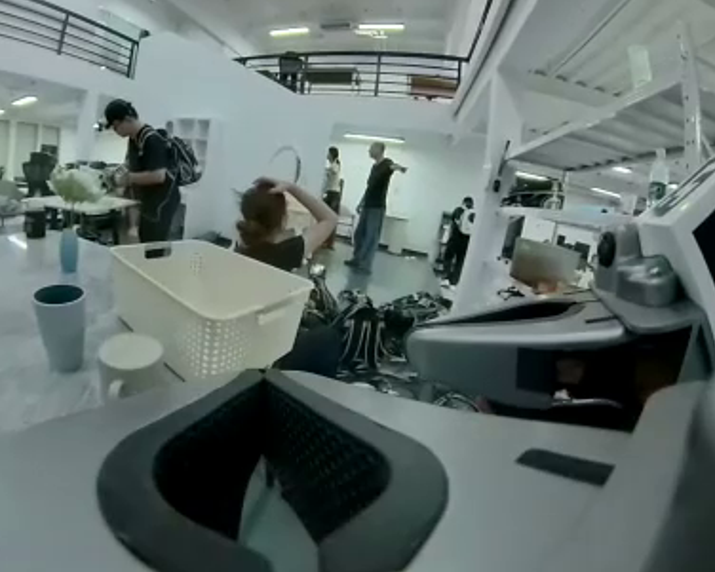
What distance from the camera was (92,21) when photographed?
192.9 cm

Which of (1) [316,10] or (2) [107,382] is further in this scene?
(1) [316,10]

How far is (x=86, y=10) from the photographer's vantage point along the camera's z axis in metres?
1.762

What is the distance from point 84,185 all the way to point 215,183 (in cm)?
339.6

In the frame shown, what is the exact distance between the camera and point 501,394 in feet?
0.396

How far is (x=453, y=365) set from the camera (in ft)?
0.454

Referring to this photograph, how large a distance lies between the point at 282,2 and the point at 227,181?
4.175 m

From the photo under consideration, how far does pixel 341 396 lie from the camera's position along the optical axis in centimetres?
9.2

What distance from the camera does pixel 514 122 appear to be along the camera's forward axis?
228.1 centimetres

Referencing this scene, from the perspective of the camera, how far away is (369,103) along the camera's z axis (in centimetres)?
427.6

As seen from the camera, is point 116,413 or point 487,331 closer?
point 116,413

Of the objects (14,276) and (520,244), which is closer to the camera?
(14,276)

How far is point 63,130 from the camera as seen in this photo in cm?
268.0

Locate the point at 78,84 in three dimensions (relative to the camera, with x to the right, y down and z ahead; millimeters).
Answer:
(-3945, -2956, 2231)

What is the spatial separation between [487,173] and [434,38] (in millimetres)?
4254

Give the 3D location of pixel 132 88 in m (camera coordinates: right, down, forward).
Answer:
(-3.614, -3.332, 3.085)

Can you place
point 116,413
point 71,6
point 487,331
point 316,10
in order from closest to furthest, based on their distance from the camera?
point 116,413
point 487,331
point 71,6
point 316,10

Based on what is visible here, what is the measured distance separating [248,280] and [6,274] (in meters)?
0.665

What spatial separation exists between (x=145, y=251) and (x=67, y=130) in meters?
5.407

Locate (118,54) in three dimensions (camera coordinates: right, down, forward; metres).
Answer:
(-3.610, -3.751, 2.586)

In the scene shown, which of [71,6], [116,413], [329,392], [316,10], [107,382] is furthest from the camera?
[316,10]

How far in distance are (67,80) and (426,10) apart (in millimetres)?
6389

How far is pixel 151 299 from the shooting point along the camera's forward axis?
36.9cm
